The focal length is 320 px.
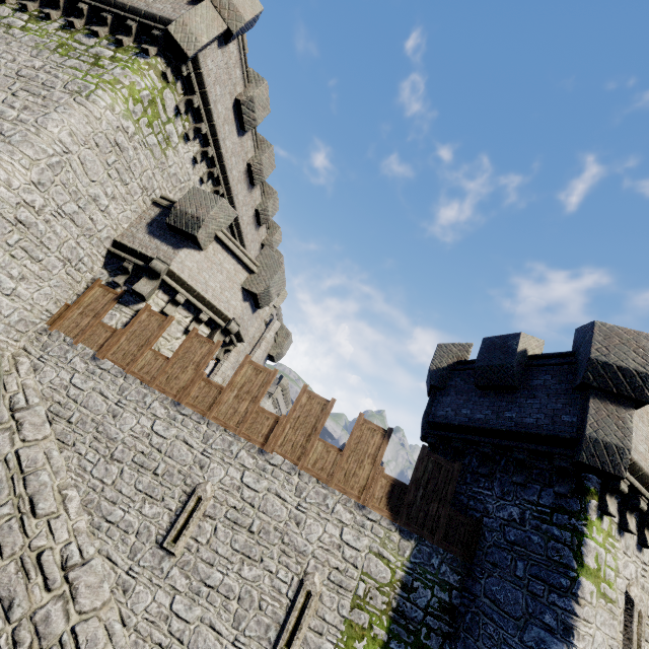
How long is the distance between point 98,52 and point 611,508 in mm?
18612

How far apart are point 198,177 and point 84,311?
283 inches

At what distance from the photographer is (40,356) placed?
10.0 m

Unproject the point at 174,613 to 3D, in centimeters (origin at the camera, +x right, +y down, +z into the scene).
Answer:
(-348, 672, 755)

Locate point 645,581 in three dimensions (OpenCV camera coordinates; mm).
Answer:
(7658, 6133, 7742)

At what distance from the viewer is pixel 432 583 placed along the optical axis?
807 centimetres

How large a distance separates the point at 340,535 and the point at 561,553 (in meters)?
4.95

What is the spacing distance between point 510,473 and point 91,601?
10.7m

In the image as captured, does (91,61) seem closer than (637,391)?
No

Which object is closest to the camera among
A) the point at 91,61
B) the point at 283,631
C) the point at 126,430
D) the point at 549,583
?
the point at 549,583

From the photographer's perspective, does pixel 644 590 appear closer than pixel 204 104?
Yes

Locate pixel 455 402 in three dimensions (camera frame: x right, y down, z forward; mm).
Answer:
(4521, 2671, 11172)

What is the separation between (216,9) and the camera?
35.8ft

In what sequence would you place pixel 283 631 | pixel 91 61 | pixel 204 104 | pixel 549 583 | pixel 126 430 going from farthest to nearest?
pixel 204 104
pixel 91 61
pixel 126 430
pixel 283 631
pixel 549 583

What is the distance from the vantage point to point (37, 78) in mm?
9383

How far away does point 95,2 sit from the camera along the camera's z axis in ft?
35.3

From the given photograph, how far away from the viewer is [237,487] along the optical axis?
8750 millimetres

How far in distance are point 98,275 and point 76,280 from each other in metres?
0.70

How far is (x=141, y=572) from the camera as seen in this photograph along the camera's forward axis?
25.7ft

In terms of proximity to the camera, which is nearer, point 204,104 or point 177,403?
point 177,403

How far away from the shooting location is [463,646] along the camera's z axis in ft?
24.2

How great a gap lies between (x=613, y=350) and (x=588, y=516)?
12.9 feet

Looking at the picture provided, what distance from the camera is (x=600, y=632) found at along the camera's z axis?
651 centimetres
